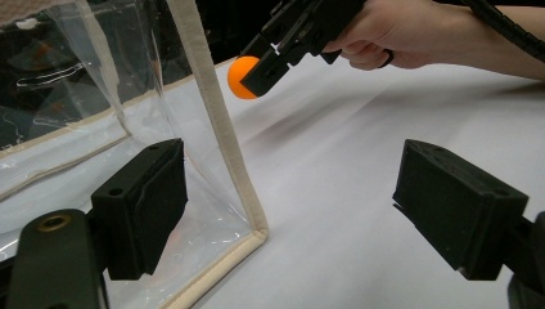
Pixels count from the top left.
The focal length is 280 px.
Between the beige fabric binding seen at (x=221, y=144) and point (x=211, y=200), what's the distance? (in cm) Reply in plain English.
8.3 centimetres

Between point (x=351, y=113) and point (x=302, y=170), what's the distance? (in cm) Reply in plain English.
11.0 centimetres

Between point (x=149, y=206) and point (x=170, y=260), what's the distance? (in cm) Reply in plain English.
11.5 centimetres

